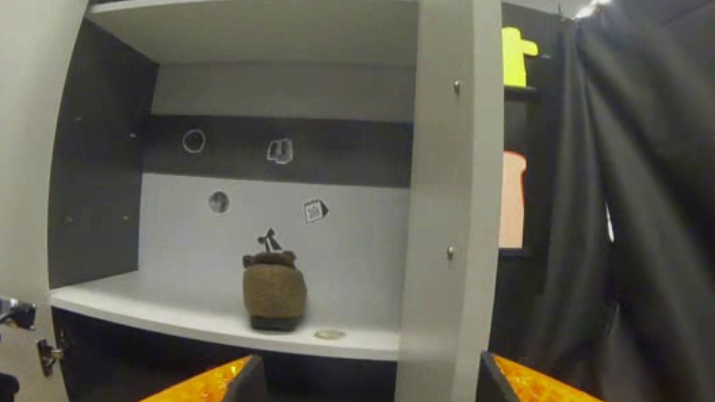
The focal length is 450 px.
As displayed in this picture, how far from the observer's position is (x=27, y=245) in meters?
0.419

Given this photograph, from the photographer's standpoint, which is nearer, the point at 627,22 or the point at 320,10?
the point at 320,10

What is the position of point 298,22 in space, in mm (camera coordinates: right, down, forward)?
(-82, -274, 541)

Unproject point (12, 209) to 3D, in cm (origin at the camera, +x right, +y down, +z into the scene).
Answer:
(-40.4, 1.6, 39.2)

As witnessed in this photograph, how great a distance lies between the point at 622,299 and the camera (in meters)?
1.009

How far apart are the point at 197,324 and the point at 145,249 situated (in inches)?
12.13

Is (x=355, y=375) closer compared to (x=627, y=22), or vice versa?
(x=355, y=375)

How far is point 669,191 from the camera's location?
0.857 m

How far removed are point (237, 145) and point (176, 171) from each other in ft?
0.411

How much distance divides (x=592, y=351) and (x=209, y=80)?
127.4 centimetres

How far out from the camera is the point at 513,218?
1132 mm

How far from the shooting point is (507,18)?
1.302 metres

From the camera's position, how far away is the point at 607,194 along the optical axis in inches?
43.38

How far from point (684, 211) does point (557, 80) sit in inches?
26.13

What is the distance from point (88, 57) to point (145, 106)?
0.200 m

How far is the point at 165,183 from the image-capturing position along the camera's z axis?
725 mm

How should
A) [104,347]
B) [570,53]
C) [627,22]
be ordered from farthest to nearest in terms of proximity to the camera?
[570,53]
[627,22]
[104,347]

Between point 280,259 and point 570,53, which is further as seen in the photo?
point 570,53

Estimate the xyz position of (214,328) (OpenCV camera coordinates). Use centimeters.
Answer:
(-17.3, 17.5, 48.6)

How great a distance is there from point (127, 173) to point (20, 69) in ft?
1.061

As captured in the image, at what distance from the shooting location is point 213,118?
0.726 metres

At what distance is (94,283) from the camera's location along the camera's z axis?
1.851 ft

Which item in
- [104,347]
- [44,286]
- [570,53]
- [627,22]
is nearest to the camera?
[44,286]
